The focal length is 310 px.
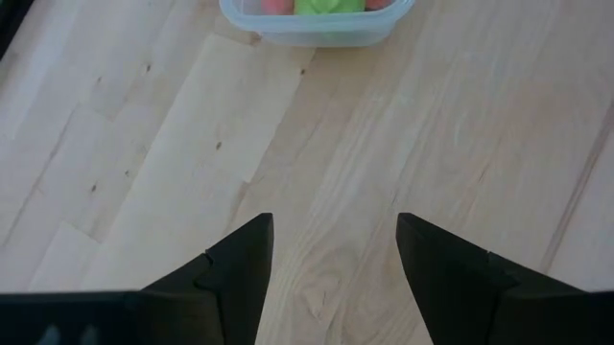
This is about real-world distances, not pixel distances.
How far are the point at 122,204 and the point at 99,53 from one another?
0.14m

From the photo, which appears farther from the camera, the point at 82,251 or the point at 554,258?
the point at 82,251

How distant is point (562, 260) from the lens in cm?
17.6

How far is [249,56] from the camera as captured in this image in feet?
0.80

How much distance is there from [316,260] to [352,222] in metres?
0.04

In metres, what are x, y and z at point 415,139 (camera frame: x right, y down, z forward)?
(0.070, -0.024, 0.206)

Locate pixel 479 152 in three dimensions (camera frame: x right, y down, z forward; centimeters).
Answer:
(10.7, -1.4, 19.5)

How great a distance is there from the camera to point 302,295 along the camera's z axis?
206 mm

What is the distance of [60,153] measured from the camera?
27.1 centimetres

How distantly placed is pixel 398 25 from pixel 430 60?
36 millimetres

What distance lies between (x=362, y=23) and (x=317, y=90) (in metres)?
0.06

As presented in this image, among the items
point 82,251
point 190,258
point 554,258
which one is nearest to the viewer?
point 554,258

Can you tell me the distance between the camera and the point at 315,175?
0.711 ft

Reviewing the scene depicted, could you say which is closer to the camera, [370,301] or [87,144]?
[370,301]

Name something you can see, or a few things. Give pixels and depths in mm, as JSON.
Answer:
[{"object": "tub", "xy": [317, 27], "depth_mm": 182}]

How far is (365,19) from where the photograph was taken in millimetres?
174

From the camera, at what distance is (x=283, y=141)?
0.23 metres

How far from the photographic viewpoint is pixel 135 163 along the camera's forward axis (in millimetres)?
252
